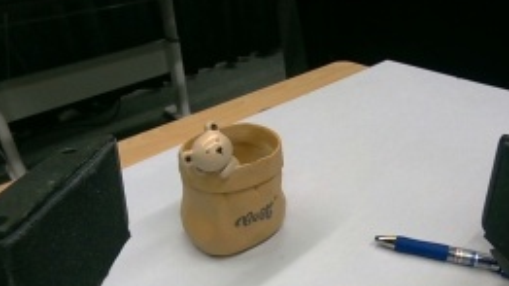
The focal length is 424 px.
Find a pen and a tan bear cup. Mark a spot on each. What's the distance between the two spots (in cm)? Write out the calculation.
Pen: at (438, 251), depth ≈ 31.4 cm
Tan bear cup: at (233, 195), depth ≈ 30.0 cm
Gap in the image plane ≈ 15.6 cm
Depth gap = 31.4 − 30.0 = 1.4 cm
Straight-line distance = √(gap in the image plane² + depth gap²) = √(15.6² + 1.4²) = 15.7 cm
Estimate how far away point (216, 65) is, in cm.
262.7
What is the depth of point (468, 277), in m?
0.30
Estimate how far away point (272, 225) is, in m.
0.34
